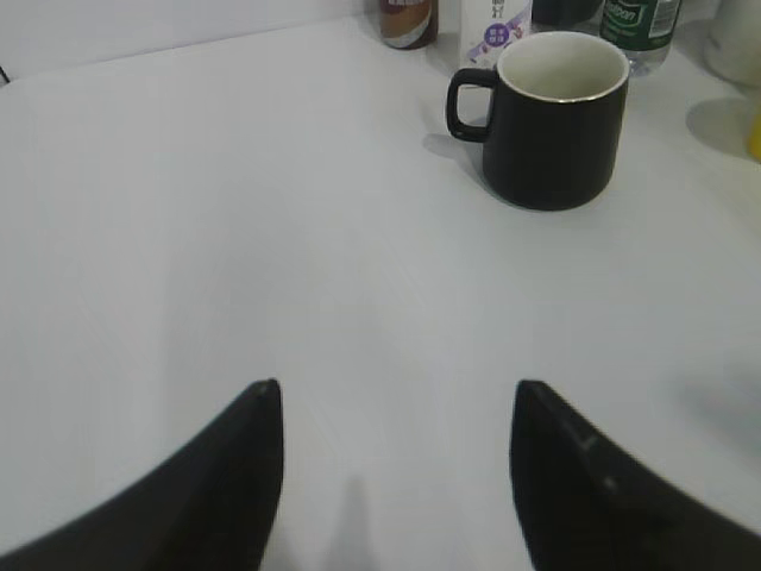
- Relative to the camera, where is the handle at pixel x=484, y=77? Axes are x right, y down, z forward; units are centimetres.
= 6.8, -12.2, 38.2
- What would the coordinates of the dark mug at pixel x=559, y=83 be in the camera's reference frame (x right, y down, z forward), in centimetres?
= 12.2, -12.3, 40.0
